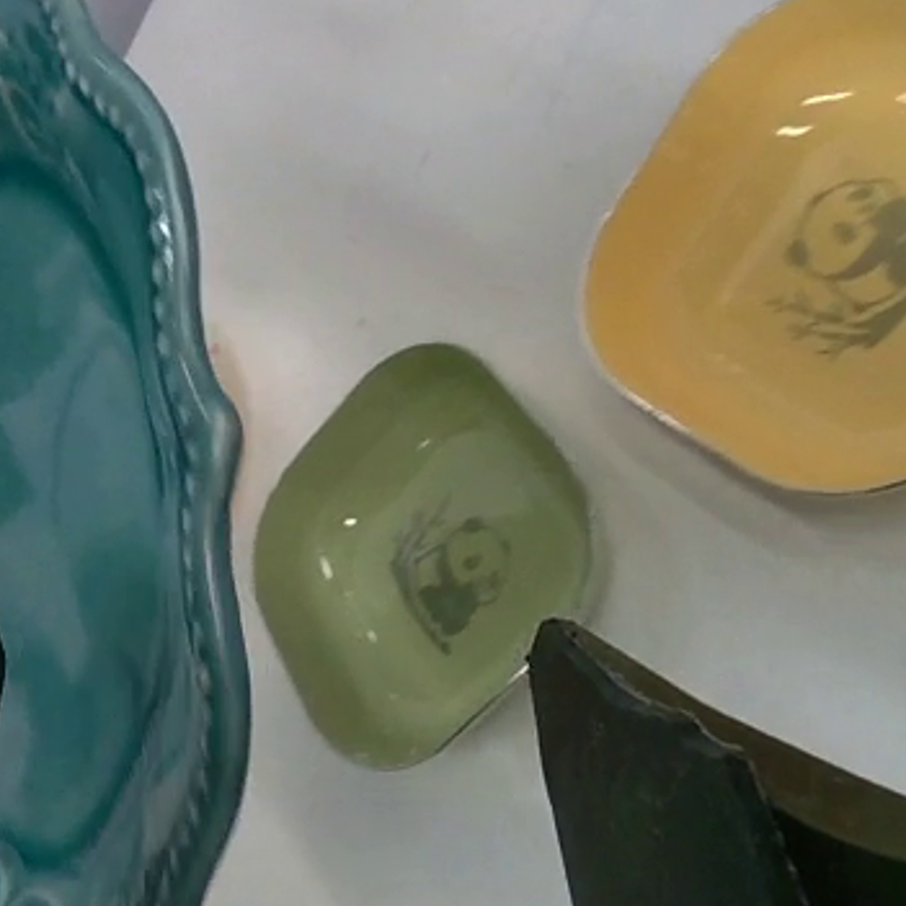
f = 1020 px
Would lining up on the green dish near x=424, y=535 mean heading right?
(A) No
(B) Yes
(B)
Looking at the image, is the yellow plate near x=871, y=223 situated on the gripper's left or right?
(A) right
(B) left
(A)
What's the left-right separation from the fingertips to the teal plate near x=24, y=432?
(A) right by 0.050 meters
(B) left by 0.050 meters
(B)
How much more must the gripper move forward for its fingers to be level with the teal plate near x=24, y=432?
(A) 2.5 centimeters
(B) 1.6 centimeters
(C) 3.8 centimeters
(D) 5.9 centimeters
(D)
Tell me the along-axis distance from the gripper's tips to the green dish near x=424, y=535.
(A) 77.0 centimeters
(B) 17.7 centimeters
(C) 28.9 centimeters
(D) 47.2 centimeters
(B)
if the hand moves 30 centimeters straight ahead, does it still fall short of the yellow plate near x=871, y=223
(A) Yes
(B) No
(B)
